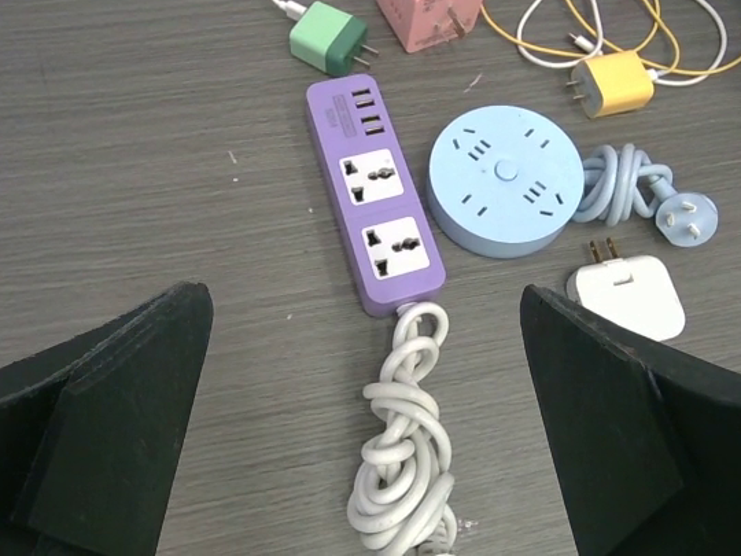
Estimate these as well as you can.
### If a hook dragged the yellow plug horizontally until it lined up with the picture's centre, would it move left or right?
Left

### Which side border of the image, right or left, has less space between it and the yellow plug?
Right

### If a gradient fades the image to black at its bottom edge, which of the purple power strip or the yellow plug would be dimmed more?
The purple power strip

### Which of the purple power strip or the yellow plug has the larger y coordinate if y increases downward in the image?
The purple power strip

